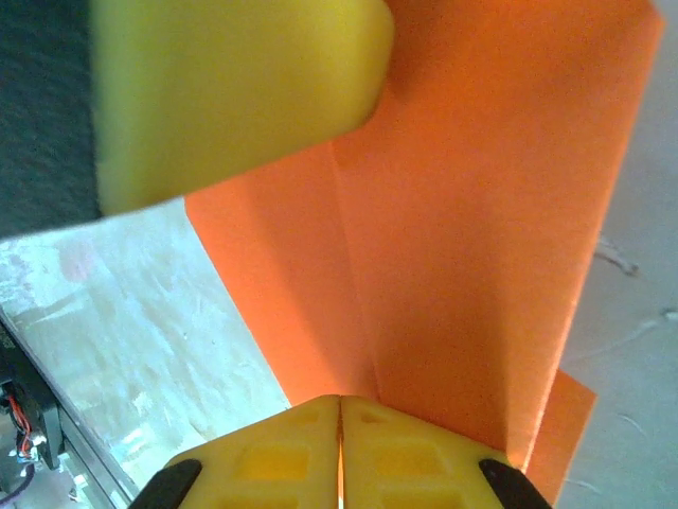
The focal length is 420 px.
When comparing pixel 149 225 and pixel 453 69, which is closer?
pixel 453 69

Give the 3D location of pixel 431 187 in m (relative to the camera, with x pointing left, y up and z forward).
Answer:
(-0.016, 0.012, 0.071)

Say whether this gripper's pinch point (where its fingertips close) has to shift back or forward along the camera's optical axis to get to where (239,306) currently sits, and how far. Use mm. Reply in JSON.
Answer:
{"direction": "forward", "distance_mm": 23}

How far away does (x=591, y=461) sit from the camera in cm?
6.5

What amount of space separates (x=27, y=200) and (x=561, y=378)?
74 mm

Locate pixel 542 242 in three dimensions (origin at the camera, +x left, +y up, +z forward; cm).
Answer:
(-3.1, 0.3, 6.3)

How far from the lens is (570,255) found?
0.199 ft

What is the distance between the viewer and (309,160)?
85 mm

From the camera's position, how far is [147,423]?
0.185m

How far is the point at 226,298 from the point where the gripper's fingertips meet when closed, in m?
0.050

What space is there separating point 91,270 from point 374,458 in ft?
0.561

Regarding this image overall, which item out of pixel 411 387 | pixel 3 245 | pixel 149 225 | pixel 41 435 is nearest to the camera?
pixel 411 387

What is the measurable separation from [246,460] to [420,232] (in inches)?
1.89

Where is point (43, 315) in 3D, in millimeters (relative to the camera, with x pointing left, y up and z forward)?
(186, -35, 260)

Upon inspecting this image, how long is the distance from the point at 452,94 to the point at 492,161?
0.012m

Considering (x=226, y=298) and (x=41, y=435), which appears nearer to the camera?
(x=226, y=298)

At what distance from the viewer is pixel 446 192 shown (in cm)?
7.0

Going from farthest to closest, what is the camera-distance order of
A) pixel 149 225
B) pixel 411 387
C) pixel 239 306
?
1. pixel 149 225
2. pixel 239 306
3. pixel 411 387

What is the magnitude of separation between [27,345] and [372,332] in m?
0.339

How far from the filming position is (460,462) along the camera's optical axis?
6.3cm

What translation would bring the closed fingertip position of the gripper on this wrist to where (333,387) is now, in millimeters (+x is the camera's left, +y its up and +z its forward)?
(2, 5, 4)

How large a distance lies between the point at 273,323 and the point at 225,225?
0.029 meters

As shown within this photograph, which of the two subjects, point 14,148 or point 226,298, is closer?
point 14,148

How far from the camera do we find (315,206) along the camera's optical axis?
0.087 metres

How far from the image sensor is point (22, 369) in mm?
314

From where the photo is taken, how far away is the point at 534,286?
0.065 meters

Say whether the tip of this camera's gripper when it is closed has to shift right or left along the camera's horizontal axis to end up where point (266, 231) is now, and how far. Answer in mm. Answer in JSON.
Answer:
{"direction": "left", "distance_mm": 18}
